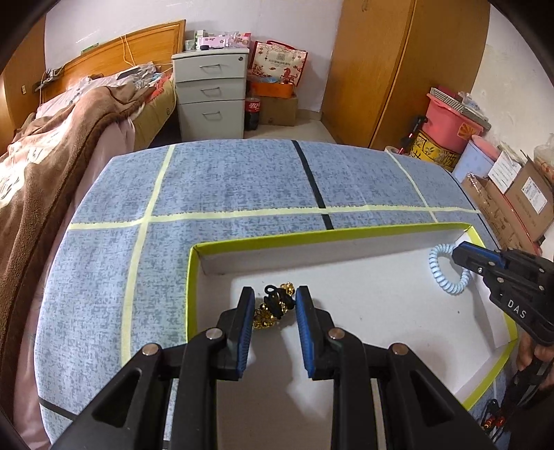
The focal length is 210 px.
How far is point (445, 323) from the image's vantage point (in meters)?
0.13

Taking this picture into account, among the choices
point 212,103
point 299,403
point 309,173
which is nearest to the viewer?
point 299,403

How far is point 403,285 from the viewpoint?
14.6 cm

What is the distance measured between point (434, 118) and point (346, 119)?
564 millimetres

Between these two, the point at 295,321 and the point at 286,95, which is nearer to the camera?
the point at 295,321

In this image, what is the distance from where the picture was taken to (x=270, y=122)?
1347 mm

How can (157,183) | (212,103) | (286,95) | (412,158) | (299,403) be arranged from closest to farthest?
(299,403) < (157,183) < (412,158) < (212,103) < (286,95)

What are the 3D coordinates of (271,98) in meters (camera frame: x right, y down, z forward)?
(-0.013, -0.922, 1.189)

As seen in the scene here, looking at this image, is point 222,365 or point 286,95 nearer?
point 222,365

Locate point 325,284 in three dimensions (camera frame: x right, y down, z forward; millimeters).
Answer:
(36, 32, 142)

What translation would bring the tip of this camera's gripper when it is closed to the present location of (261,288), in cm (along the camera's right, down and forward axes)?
(-0.8, -0.2, 0.6)

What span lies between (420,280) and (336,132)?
138.8 centimetres

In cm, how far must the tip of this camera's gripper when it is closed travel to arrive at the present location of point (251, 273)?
2.1

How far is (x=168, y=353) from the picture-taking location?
0.213 feet

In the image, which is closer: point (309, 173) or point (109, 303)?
point (109, 303)

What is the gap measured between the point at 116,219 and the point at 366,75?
1.21 meters

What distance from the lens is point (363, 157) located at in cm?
25.4

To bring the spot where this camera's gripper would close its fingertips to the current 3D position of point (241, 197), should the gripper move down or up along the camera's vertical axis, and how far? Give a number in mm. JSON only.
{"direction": "up", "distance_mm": 71}

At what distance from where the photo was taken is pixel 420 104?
0.68 metres

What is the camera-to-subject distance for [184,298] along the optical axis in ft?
0.41

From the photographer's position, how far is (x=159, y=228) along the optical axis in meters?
0.16

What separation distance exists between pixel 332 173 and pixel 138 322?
0.747ft

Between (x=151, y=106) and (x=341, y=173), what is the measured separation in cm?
91.7

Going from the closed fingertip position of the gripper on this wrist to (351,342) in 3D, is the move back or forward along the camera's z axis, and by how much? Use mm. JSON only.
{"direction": "back", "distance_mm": 64}

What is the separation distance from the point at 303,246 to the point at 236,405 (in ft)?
0.35

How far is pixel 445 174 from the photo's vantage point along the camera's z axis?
0.29 m

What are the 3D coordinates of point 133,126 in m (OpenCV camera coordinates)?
(-0.499, -0.395, 0.556)
